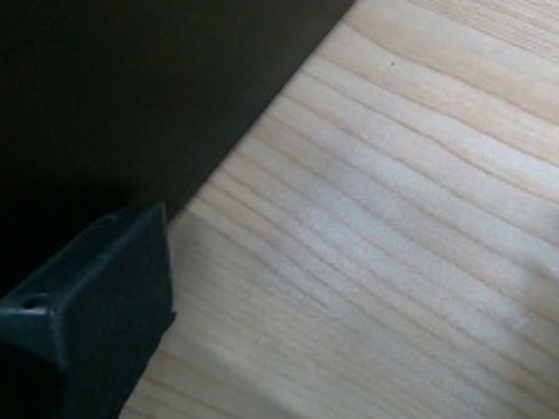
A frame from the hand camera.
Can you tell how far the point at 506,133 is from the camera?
116 millimetres
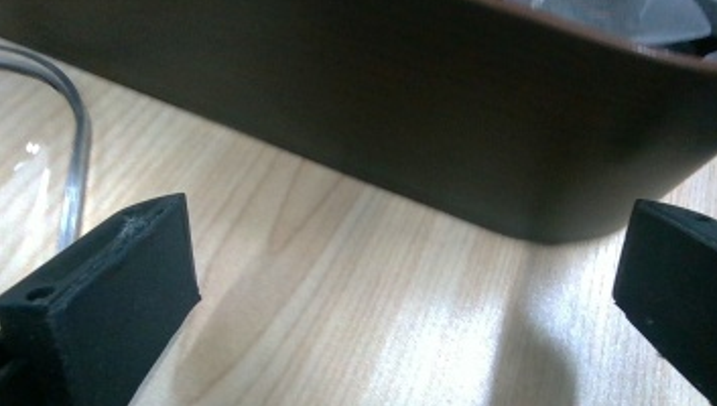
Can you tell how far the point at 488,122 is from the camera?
90 millimetres
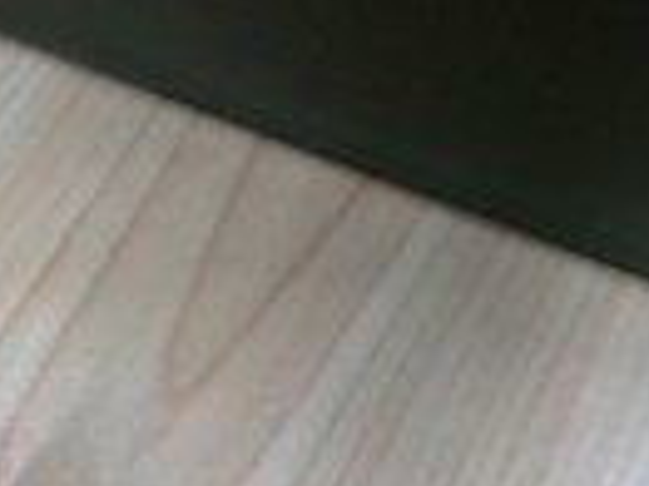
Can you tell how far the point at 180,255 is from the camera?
110 millimetres
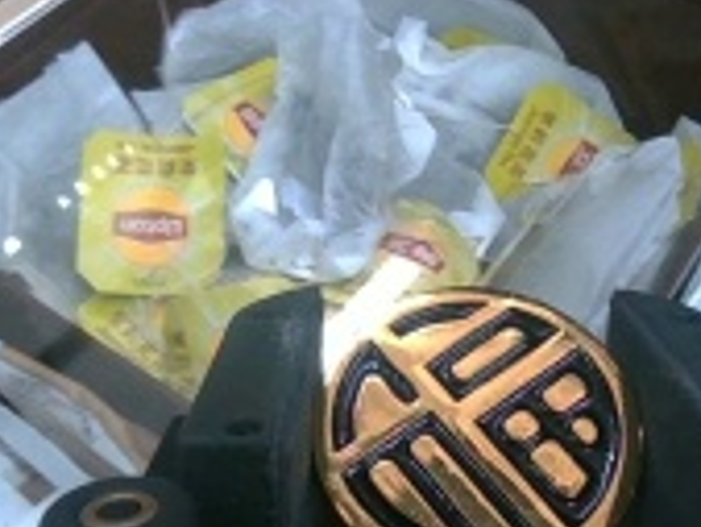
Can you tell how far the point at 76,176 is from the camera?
177 millimetres
